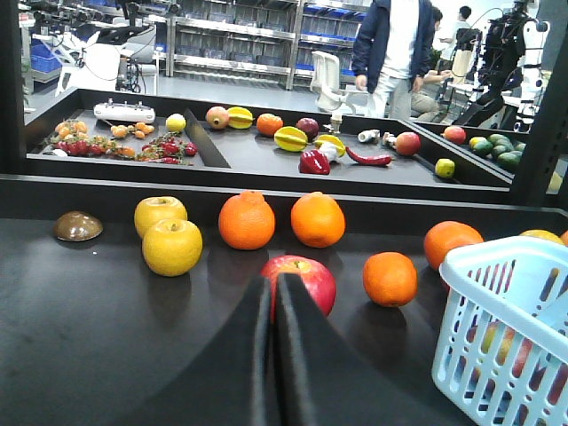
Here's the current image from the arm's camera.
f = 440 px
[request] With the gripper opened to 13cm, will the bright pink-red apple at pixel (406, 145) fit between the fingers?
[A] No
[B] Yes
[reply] [B] Yes
